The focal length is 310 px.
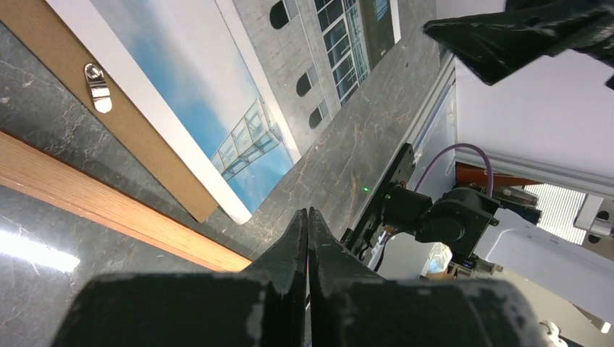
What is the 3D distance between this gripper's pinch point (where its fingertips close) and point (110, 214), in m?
0.102

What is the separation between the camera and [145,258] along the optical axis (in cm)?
20.3

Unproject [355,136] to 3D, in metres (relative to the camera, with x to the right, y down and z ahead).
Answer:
(0.051, -0.045, 0.374)

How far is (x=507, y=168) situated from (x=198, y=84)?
732 mm

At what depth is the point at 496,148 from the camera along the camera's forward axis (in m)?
0.712

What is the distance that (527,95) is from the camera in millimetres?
560

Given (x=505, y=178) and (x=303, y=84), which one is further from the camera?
(x=505, y=178)

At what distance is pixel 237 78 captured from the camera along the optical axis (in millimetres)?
216

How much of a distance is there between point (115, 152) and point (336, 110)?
203 mm

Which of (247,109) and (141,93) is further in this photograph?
(247,109)

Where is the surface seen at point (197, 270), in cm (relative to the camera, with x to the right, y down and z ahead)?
(-8.8, 7.3, 23.9)

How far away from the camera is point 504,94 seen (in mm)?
583

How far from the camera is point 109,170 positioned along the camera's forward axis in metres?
0.171

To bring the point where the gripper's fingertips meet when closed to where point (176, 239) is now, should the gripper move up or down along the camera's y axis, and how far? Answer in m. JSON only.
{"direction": "down", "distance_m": 0.022}

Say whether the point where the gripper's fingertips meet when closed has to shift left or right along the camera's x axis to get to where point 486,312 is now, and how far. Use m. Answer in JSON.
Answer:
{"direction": "right", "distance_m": 0.020}

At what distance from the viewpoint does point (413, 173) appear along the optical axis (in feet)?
1.856

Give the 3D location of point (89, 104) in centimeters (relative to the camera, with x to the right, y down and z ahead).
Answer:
(-11.0, -3.5, 15.4)

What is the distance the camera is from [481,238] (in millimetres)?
379

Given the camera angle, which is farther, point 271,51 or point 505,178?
point 505,178

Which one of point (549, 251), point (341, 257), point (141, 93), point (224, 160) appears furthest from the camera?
point (549, 251)

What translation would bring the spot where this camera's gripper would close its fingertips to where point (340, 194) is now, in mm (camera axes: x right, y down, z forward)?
(37, 5, 236)

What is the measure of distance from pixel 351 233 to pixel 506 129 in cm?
44.6

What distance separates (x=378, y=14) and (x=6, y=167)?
32.8cm

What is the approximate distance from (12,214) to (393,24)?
0.370 metres

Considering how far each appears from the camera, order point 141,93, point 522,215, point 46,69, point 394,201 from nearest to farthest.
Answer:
point 46,69 → point 141,93 → point 394,201 → point 522,215

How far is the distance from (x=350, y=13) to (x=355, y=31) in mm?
18

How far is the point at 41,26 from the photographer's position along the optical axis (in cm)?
13.3
